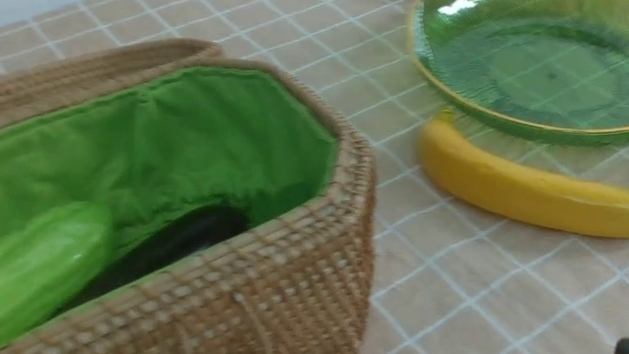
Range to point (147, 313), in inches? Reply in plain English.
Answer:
The camera is separated from point (147, 313) by 12.7 in.
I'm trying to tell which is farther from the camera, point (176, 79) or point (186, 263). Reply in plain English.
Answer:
Between point (186, 263) and point (176, 79), the one that lies farther from the camera is point (176, 79).
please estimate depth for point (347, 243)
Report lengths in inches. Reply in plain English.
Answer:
Looking through the camera, point (347, 243) is about 14.6 in away.
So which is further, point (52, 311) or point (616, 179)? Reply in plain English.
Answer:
Depth comparison of point (52, 311) and point (616, 179): the farther is point (616, 179).
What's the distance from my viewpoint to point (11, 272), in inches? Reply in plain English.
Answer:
Along the camera's viewing axis, point (11, 272) is 16.0 in out.
